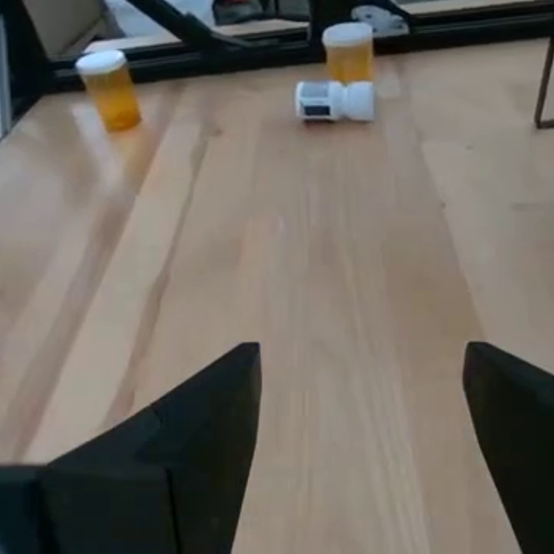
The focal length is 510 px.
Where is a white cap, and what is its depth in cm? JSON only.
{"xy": [99, 61], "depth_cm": 47.5}
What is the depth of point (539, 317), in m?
0.277
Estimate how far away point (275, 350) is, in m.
0.280
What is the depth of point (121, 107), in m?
0.500
